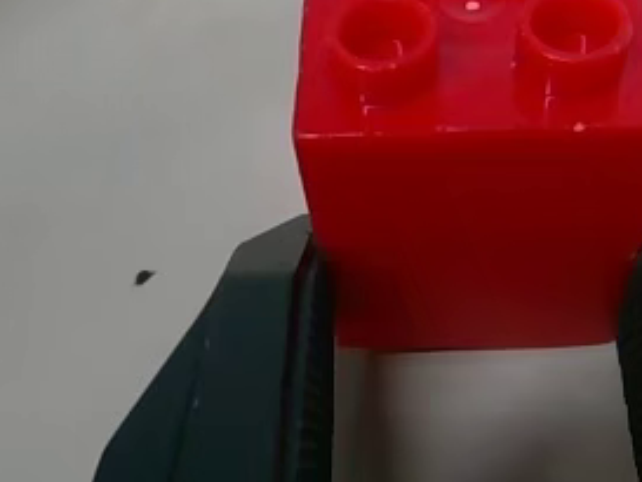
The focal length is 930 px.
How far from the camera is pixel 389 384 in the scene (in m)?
0.104

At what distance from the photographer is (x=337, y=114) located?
3.07 inches

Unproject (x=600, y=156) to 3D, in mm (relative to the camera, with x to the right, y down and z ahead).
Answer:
(23, -7, 75)

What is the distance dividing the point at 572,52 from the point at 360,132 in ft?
0.066

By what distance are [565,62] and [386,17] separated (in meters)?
0.016

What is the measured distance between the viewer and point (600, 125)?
2.88 inches

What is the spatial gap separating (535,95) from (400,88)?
0.44 inches

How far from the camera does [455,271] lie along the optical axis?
8.8cm

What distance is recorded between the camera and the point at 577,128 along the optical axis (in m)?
0.073

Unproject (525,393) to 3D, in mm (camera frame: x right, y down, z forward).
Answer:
(22, 16, 101)

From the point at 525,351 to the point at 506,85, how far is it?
36 millimetres

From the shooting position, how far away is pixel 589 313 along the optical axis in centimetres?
9.2

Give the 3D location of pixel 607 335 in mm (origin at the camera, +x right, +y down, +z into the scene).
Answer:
(29, 9, 93)

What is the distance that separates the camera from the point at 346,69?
76mm

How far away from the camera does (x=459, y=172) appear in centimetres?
7.8

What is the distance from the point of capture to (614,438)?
97mm
